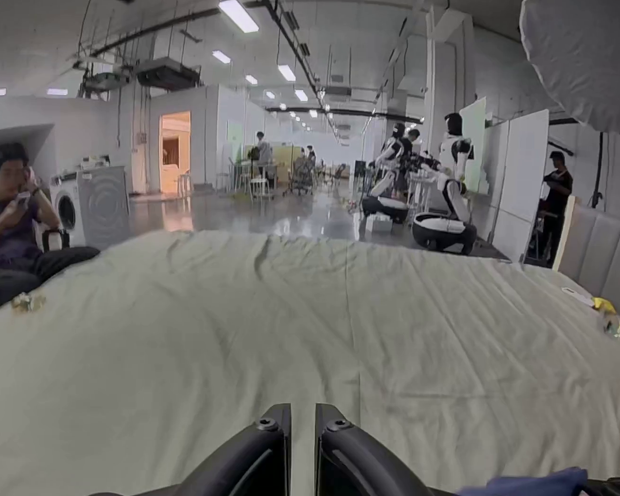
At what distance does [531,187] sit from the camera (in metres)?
2.213

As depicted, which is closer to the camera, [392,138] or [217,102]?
[392,138]

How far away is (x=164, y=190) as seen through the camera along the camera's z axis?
21.534 feet

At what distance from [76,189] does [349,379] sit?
244.9 centimetres

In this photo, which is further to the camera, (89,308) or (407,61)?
(407,61)

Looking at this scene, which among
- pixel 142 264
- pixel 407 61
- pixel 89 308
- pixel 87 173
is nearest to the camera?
pixel 89 308

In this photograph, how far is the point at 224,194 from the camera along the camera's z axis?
19.848 ft

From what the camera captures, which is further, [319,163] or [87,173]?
[319,163]

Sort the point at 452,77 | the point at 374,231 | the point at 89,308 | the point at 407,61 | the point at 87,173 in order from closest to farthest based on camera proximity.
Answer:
the point at 89,308, the point at 87,173, the point at 374,231, the point at 452,77, the point at 407,61

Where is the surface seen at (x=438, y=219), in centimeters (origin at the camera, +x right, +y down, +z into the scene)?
(139.2, -33.9, 276.3)

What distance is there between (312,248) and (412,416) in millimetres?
683

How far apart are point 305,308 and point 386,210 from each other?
11.840 ft

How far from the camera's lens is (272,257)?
0.801 m

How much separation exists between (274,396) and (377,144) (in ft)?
23.983

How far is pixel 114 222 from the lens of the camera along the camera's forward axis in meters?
2.111

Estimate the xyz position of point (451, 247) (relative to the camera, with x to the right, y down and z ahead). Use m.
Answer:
(1.536, -0.050, 2.700)

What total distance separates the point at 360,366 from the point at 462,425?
0.170 metres

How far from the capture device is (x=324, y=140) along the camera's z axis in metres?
6.894

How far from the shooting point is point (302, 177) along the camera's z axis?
6455mm

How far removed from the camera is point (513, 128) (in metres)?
2.608

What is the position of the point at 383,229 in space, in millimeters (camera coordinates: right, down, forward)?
(952, -255, 3456)

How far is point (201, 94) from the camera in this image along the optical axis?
613.8 centimetres

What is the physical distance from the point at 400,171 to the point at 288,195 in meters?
2.962
